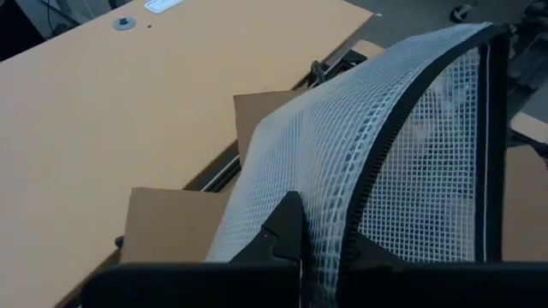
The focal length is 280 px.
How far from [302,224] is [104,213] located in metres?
0.637

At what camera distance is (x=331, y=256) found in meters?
0.067

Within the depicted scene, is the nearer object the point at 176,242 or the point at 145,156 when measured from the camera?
the point at 176,242

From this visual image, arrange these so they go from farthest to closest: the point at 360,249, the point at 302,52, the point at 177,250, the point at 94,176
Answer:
the point at 302,52
the point at 94,176
the point at 177,250
the point at 360,249

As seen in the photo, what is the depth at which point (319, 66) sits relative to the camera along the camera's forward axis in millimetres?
812

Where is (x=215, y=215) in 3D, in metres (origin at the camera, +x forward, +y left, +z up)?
(0.374, 0.082, -0.079)

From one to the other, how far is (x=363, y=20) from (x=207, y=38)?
0.581m

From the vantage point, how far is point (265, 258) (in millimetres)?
59

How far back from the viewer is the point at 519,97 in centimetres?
36.5

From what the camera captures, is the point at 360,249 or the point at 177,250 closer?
the point at 360,249

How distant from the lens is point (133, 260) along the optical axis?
30.9cm

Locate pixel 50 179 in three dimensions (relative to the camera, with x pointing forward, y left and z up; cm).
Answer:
(62.3, 51.4, -5.2)

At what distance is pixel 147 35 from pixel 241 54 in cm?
33.2

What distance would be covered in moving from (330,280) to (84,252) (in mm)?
633

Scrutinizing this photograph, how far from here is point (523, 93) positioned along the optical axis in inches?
14.33

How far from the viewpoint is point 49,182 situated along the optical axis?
2.031ft

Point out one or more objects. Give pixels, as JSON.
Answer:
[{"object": "white mesh pouch", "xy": [402, 162]}]

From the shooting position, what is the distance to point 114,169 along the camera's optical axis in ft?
2.114
